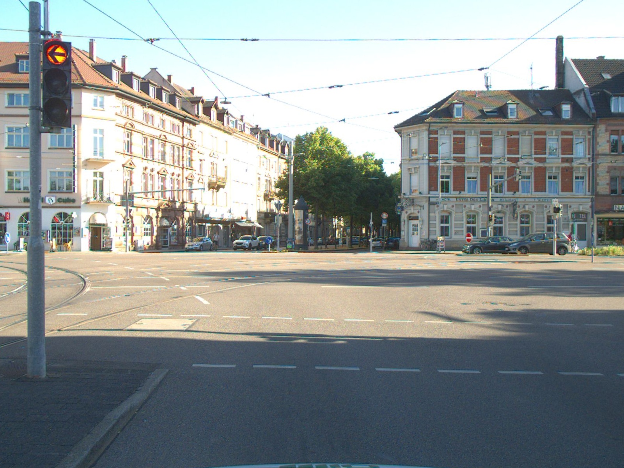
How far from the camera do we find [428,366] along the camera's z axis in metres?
7.30

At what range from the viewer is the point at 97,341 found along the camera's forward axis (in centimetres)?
816

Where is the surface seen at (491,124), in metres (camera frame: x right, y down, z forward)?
(16.41, -9.49, 57.88)

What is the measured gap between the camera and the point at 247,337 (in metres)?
8.83

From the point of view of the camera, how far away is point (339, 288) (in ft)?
53.0

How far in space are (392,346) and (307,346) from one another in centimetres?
116

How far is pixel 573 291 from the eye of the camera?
16292mm

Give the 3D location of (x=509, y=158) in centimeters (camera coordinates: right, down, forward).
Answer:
(1818, -663, 5856)

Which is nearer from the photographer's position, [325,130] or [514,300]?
[514,300]

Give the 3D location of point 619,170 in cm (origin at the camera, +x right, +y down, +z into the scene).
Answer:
(2839, -562, 5897)

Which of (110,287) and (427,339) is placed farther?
(110,287)

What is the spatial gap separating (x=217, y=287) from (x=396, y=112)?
1022cm

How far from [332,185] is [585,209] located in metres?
25.3

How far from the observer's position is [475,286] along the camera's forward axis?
1726 centimetres

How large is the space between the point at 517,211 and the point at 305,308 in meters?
50.0

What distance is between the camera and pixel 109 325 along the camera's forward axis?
9399 mm

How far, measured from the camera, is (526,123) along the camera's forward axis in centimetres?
5782

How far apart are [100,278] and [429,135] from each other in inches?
1733

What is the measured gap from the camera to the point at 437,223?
191 ft

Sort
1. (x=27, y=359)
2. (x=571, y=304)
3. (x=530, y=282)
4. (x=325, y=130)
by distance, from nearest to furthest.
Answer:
(x=27, y=359), (x=571, y=304), (x=530, y=282), (x=325, y=130)

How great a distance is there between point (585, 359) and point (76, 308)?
8.56m

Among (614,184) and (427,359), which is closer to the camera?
(427,359)

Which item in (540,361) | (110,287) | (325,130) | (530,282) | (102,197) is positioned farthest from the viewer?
(325,130)
